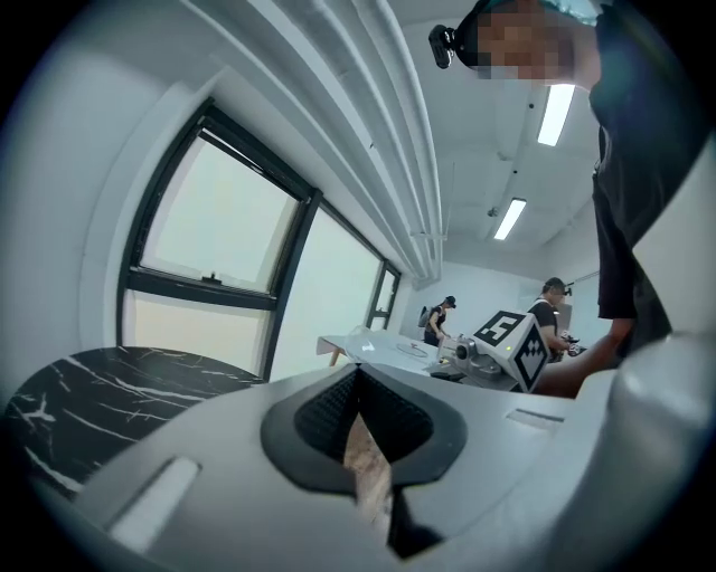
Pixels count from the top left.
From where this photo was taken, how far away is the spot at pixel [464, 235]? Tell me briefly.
Roughly 392 cm from the viewpoint.
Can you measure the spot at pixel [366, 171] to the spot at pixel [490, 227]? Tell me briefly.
Just about 352 cm.
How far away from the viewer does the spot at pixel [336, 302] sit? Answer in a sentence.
It's 185 cm away.
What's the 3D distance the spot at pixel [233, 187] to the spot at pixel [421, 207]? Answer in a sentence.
They're about 152 cm apart.
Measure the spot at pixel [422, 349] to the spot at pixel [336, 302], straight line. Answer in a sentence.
I get 106 cm.
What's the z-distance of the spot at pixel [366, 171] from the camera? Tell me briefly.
Approximately 119 cm.
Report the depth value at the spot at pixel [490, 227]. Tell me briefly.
Somewhere near 315 cm.
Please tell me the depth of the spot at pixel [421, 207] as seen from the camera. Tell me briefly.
Around 150 cm.
